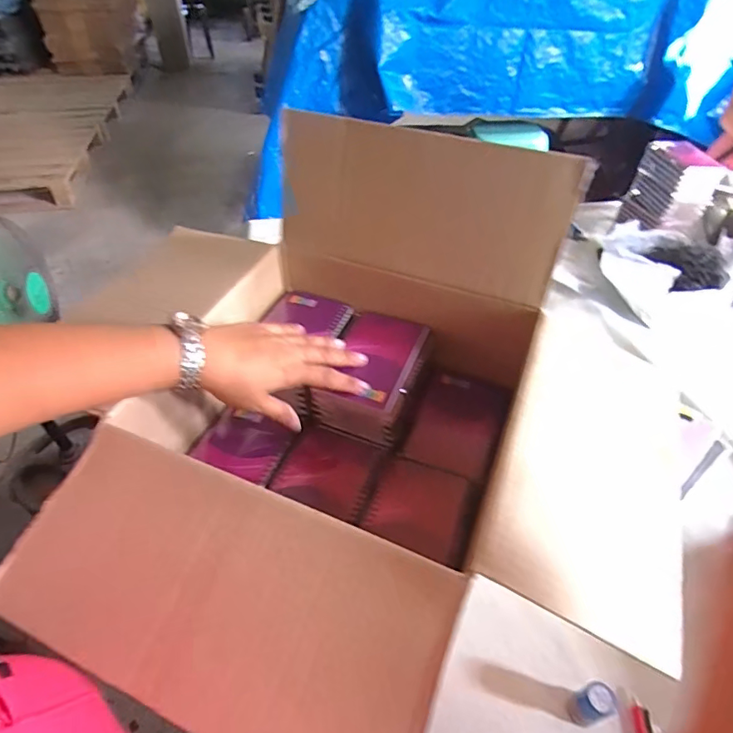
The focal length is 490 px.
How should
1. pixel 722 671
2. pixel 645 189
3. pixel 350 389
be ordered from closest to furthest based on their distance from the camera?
pixel 722 671, pixel 350 389, pixel 645 189

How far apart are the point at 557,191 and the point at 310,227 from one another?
257 millimetres

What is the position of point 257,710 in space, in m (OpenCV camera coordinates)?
(-0.063, 0.200, 0.284)

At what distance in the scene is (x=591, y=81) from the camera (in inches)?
77.61

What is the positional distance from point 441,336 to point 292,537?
308 mm

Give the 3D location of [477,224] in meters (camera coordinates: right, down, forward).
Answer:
(0.108, -0.138, 0.475)

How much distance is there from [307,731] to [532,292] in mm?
393

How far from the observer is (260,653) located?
0.298 m

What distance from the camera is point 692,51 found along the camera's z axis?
185.7cm

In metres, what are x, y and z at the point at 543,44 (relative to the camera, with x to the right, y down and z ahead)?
(0.685, -1.243, 1.886)

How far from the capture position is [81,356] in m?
0.362

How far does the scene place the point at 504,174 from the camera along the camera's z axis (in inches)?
17.34

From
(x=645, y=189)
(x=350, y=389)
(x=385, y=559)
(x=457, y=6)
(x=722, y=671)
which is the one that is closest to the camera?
(x=722, y=671)

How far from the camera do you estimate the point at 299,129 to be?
483 millimetres

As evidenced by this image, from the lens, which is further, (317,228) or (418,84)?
(418,84)

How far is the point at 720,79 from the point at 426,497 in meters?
2.364

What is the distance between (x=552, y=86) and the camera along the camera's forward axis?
6.482 ft

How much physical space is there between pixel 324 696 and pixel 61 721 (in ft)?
0.463

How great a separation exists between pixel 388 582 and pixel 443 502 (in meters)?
0.165

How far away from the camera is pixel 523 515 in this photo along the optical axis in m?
0.333

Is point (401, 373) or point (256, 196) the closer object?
point (401, 373)

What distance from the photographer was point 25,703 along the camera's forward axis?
10.16 inches

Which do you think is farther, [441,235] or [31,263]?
[31,263]
